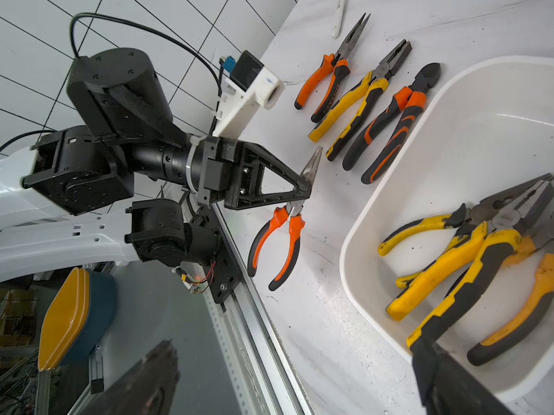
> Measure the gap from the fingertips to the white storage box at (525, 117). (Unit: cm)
30.7
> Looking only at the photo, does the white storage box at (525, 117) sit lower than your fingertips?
No.
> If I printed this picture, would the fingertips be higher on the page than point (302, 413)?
Yes.
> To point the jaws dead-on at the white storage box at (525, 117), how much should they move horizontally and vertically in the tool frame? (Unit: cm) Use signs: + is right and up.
(22.3, 4.8)
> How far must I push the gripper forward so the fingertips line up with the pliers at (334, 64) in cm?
41.9
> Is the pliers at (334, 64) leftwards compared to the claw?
No.
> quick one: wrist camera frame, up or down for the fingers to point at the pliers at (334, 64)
up
